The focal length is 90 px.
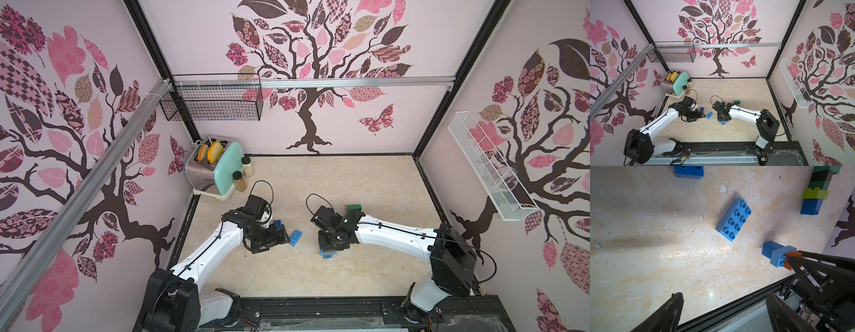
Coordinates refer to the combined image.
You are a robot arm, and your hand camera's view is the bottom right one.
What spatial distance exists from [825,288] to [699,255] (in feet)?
0.682

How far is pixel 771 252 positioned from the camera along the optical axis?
8.88 inches

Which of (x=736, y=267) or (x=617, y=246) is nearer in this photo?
(x=617, y=246)

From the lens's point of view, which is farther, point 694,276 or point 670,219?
point 694,276

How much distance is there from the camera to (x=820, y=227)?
0.391 metres

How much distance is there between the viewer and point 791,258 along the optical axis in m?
0.184

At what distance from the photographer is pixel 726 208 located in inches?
6.31

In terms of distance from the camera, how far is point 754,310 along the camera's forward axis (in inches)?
13.61

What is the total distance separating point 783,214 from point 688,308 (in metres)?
0.311

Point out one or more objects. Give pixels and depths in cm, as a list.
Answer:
- blue square brick (689,172): 10.3 cm
- loose oblong brick (734,220): 15.3 cm

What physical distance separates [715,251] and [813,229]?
41.9 cm

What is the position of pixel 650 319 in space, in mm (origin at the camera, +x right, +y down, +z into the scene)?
(-48, 46, 61)

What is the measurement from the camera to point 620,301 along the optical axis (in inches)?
5.20

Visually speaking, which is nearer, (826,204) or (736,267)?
(736,267)

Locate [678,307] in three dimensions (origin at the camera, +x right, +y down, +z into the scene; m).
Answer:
(-0.043, 0.054, 0.088)

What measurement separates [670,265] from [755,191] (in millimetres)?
197

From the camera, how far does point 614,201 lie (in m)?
0.098

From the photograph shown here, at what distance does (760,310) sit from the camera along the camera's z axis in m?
0.372
